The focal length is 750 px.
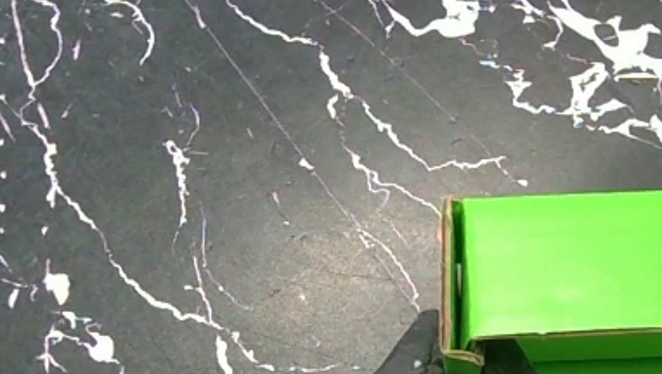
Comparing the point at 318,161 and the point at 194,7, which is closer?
the point at 318,161

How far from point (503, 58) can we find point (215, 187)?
3.52 inches

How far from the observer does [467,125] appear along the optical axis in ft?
0.68

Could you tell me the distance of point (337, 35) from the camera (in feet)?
0.76

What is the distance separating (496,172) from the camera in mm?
199

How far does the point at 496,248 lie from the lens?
0.333 feet

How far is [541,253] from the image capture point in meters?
0.10

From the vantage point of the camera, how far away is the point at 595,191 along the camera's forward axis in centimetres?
19.1

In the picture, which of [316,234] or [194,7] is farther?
[194,7]

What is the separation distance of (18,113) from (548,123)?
0.15 m

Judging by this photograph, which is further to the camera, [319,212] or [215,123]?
[215,123]

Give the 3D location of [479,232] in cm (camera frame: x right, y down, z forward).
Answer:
(2.1, 0.6, 10.3)

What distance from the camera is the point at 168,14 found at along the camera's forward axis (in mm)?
246

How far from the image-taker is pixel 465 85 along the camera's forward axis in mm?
215

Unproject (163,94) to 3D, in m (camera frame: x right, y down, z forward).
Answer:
(-0.046, -0.026, 0.230)

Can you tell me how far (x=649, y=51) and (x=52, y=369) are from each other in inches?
7.13

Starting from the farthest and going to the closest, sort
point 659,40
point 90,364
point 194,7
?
point 194,7
point 659,40
point 90,364

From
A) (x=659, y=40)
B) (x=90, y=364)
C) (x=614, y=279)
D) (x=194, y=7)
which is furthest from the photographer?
(x=194, y=7)

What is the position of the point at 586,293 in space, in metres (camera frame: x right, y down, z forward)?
(0.034, 0.014, 0.095)

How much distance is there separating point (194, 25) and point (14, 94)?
5.4 cm

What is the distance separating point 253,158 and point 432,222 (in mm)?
53

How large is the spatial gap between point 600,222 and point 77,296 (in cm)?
14.3

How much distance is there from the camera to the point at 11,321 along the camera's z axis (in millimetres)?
200
